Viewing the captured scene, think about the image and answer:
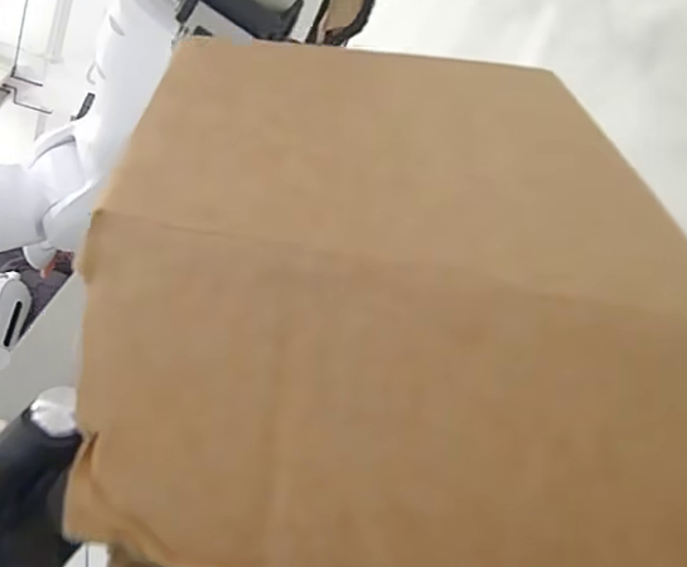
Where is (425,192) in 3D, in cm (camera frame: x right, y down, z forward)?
(1.2, -1.4, 9.5)

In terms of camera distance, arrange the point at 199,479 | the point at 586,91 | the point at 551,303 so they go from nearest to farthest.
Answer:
the point at 199,479
the point at 551,303
the point at 586,91

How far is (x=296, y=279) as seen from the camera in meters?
0.08

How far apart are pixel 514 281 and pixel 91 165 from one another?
0.44 metres

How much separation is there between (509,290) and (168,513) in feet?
0.17

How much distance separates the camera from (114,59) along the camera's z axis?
0.39m

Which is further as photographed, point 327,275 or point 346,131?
point 346,131

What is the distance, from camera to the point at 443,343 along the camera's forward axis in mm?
79

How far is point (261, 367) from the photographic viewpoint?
71 mm

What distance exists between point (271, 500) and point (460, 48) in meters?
0.43

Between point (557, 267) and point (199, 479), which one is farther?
point (557, 267)

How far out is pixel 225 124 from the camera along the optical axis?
99 mm

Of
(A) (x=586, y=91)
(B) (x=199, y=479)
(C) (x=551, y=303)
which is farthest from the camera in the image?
(A) (x=586, y=91)

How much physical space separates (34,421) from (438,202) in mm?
66

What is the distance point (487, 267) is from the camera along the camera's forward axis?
8.6 cm

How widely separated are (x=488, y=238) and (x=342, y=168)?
0.076 ft

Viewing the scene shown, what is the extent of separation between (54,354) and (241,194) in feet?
0.13

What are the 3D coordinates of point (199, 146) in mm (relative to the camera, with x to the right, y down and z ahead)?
(-22, -22, 93)

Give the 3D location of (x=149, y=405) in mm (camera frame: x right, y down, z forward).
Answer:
(-21, 14, 65)

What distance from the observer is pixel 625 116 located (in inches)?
12.04

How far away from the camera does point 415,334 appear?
3.08 inches

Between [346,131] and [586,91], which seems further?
[586,91]

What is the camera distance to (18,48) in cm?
583.9
